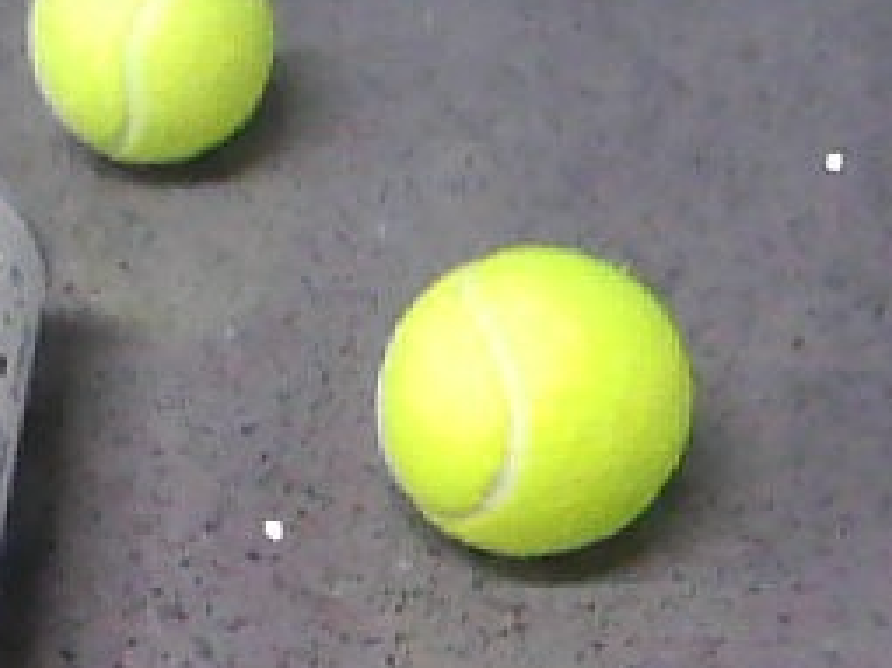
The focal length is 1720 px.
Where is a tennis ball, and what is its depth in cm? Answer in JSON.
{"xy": [536, 368], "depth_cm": 35.0}
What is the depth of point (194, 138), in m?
0.49
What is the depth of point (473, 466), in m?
0.36
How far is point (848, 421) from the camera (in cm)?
41.5
